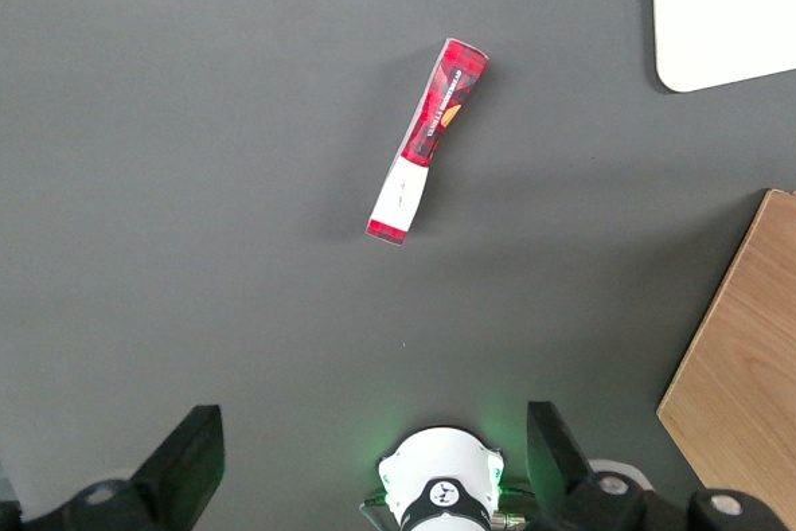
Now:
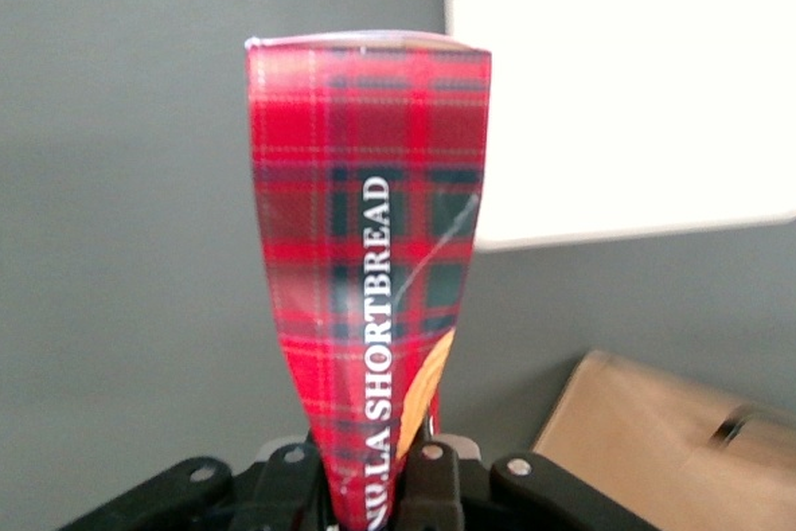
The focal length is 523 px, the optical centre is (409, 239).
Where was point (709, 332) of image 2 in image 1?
out of view
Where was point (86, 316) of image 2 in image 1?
[361, 182]
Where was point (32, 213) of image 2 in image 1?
[324, 100]
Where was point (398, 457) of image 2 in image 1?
moved
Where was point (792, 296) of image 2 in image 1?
out of view
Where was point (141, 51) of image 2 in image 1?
out of view
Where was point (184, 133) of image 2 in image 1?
[435, 21]
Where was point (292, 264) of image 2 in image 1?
moved
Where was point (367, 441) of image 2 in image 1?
moved
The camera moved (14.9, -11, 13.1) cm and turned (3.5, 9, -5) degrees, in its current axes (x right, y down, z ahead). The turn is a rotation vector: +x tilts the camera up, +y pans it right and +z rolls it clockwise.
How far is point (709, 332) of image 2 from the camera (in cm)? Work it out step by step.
Match in image 1: out of view, so can't triangulate
Estimated depth ≈ 56.8 cm
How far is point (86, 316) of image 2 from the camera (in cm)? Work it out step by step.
Match in image 1: (361, 182)
Lens distortion: small
Without the rotation = (361, 182) rotated by (-3.5, -9, 5) degrees = (281, 205)
Shift in x = 281 - 86 = 195 px
Pixels from centre = 281 - 409 = -128 px
Depth = (focal length × move right - pixels from centre × move ahead) / shift = (523 × 14.9 - (-128) × 13.1) / 195 = (7792.7 - (-1676.8)) / 195 = 9469.5 / 195 = 48.6 cm
